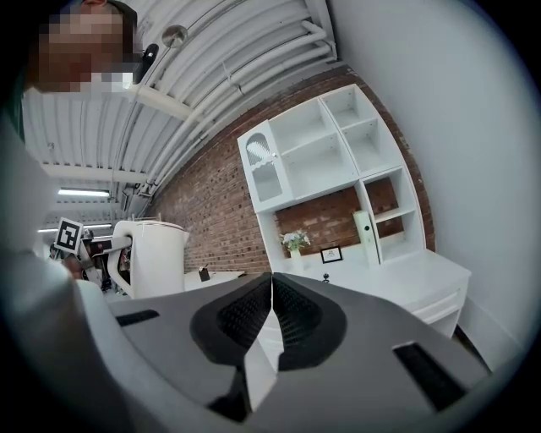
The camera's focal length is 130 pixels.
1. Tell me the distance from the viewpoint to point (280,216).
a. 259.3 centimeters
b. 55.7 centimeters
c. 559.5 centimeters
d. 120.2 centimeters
d. 120.2 centimeters
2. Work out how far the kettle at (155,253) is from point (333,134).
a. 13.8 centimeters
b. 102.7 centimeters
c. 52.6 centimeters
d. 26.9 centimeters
b. 102.7 centimeters
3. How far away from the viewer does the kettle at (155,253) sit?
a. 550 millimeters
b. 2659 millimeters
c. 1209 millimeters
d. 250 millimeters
d. 250 millimeters
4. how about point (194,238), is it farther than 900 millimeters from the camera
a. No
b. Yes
b. Yes
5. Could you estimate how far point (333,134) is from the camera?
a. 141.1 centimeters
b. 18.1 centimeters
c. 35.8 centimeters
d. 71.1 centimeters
d. 71.1 centimeters
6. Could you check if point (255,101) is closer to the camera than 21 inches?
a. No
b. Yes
a. No
